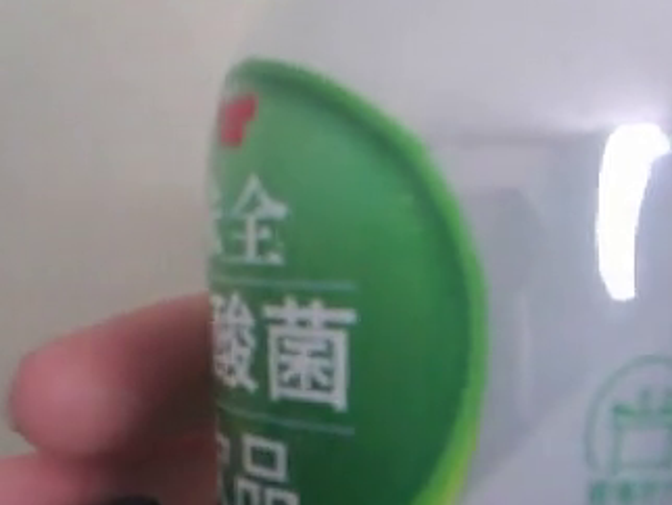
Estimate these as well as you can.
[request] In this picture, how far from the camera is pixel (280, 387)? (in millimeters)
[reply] 94 millimeters
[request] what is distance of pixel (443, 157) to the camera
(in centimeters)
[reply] 8.6 centimeters
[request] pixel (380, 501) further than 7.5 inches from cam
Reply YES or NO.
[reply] NO
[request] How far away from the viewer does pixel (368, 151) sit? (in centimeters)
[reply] 8.8 centimeters
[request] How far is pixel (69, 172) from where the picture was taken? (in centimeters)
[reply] 23.4 centimeters
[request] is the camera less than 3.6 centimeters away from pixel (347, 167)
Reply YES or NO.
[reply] NO
